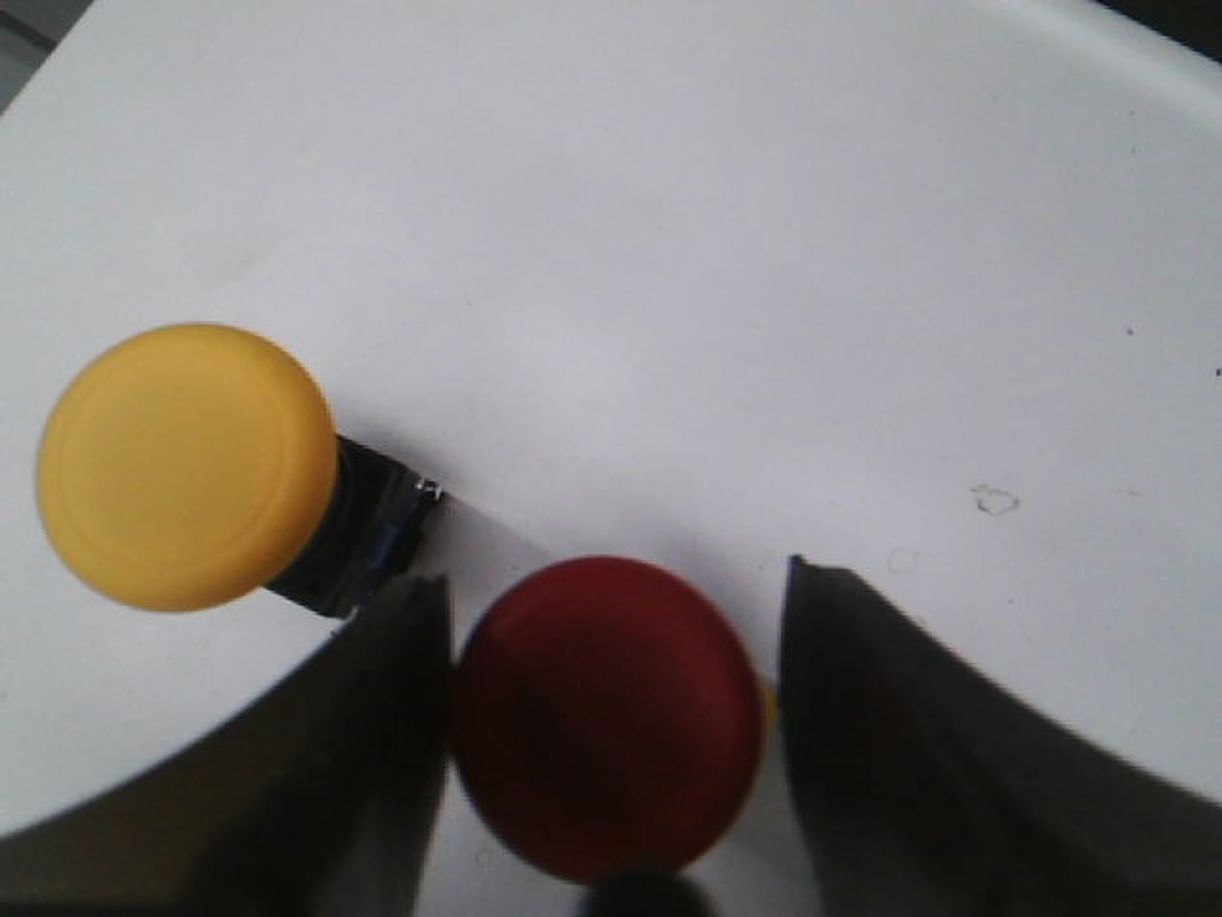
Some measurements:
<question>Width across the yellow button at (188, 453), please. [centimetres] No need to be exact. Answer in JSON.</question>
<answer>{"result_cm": 4}</answer>
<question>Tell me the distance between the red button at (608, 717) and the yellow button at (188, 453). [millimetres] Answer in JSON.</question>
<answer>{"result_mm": 64}</answer>
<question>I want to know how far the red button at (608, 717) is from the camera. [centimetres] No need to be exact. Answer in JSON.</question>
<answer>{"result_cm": 11}</answer>
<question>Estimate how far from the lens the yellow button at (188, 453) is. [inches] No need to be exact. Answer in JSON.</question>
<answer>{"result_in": 5}</answer>
